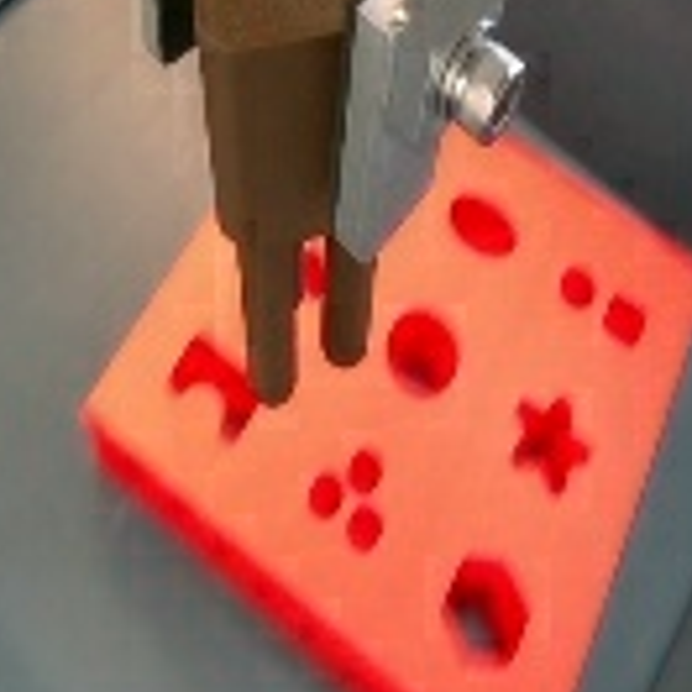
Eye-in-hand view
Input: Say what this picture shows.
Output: A gripper with two brown fingers is held over an orange-red board with holes of various shapes cut into it.
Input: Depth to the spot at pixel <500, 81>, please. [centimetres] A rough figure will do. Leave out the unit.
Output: 11
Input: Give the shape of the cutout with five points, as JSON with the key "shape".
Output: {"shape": "star"}
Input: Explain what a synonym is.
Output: A synonym is a word that means the same, or nearly the same, as another word.
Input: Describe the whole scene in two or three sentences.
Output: An orange-red board with variously shaped holes, some round and some angular, lies on a grey surface. Two brown gripper fingers reach down over it from the top of the view, next to a grey metal part with a shiny bolt. The background is plain and grey.
